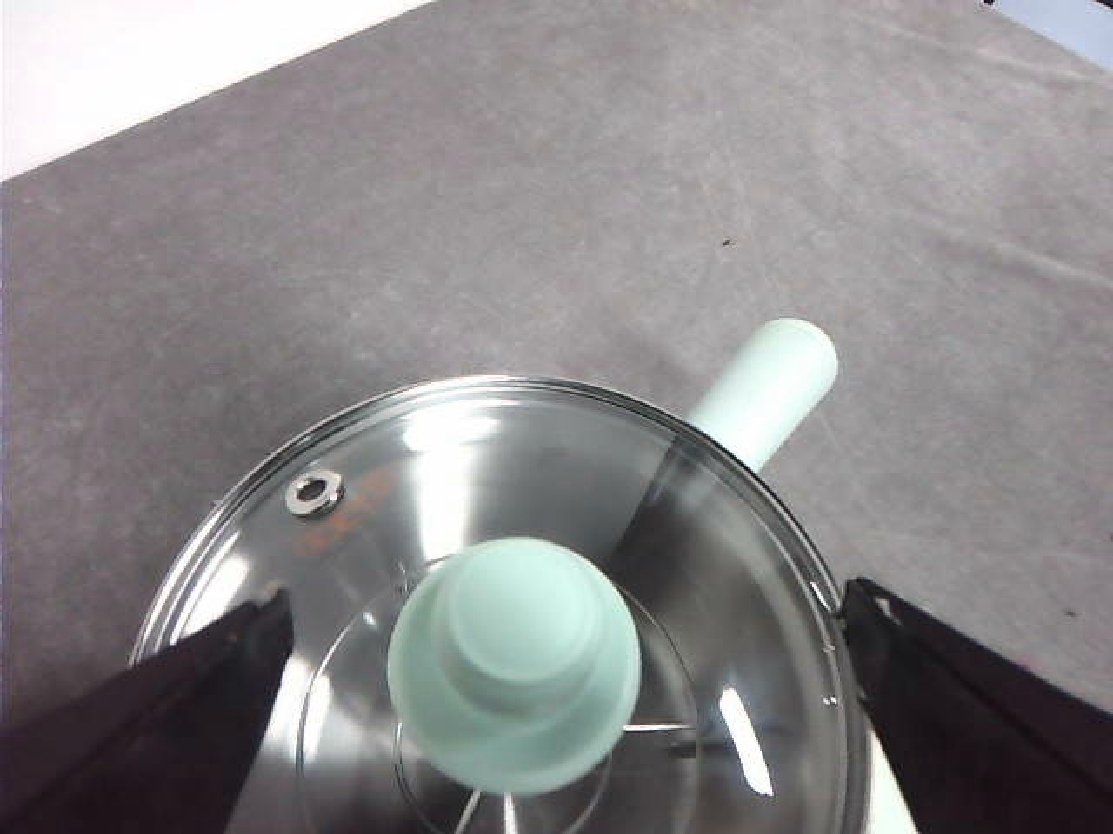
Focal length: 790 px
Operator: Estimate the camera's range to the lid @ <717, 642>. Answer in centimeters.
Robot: 19.5 centimeters
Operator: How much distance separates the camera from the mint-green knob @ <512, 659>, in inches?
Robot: 5.2 inches
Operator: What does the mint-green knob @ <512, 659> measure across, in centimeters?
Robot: 4.6 centimeters
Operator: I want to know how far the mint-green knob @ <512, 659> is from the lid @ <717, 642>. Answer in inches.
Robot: 3.1 inches
